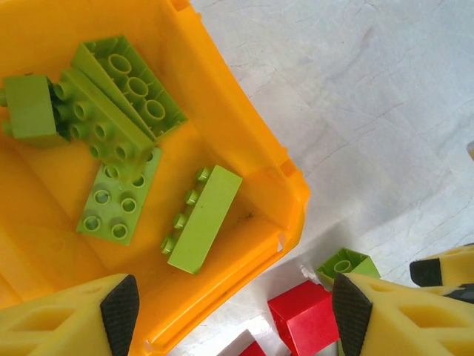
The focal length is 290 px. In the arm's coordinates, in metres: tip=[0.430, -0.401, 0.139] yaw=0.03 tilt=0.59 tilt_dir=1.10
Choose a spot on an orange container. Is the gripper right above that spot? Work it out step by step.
Orange container: at (47, 259)
Where the gripper would land: (192, 247)
Error right in the image ≈ -0.066 m
Error up in the image ≈ 0.005 m (as if seen from straight overhead; perspective puts the point's pixel below the landing spot)
Image right, in the arm's axes = (cos(yaw), sin(yaw)) = (cos(0.03), sin(0.03)) = (1.000, 0.030)
Image up, in the arm's axes = (-sin(yaw), cos(yaw)) = (-0.030, 1.000)
Move = error right × image right + error up × image up = -0.066 × (1.000, 0.030) + 0.005 × (-0.030, 1.000) = (-0.066, 0.003) m
Target = tip + move = (0.430, -0.401) + (-0.066, 0.003) = (0.364, -0.398) m
Distance to move = √((-0.066)² + 0.003²) = 0.066 m
Lined up (within 0.02 m)? 0.066 ≥ 0.02, so no
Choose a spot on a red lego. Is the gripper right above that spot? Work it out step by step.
Red lego: at (301, 311)
Where the gripper would land: (192, 247)
Error right in the image ≈ 0.074 m
Error up in the image ≈ -0.047 m
Image right, in the arm's axes = (cos(yaw), sin(yaw)) = (cos(0.03), sin(0.03)) = (1.000, 0.030)
Image up, in the arm's axes = (-sin(yaw), cos(yaw)) = (-0.030, 1.000)
Move = error right × image right + error up × image up = 0.074 × (1.000, 0.030) + (-0.047) × (-0.030, 1.000) = (0.075, -0.045) m
Target = tip + move = (0.430, -0.401) + (0.075, -0.045) = (0.505, -0.446) m
Distance to move = √(0.075² + (-0.045)²) = 0.087 m
Lined up (within 0.02 m)? 0.087 ≥ 0.02, so no
